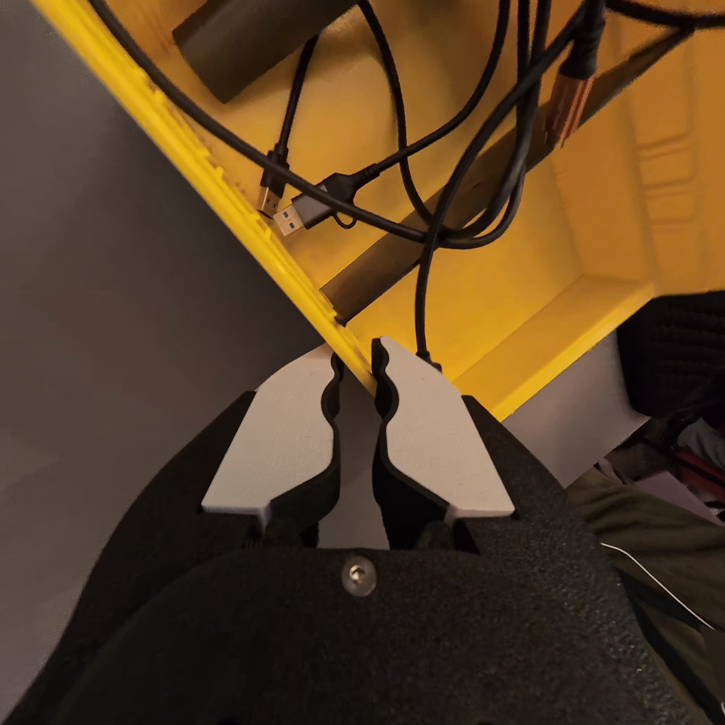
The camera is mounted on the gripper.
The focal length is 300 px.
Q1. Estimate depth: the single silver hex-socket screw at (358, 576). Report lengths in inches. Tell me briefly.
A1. The camera sees the single silver hex-socket screw at (358, 576) at a depth of 2.1 inches.

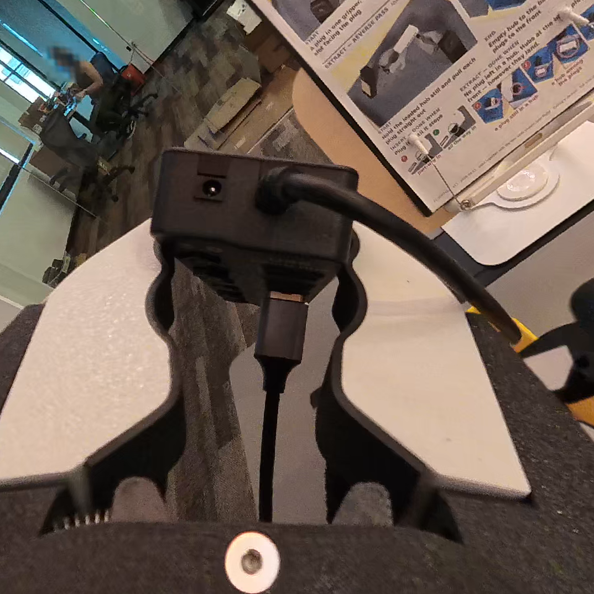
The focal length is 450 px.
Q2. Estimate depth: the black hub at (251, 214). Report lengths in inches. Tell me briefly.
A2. The camera sees the black hub at (251, 214) at a depth of 3.7 inches.

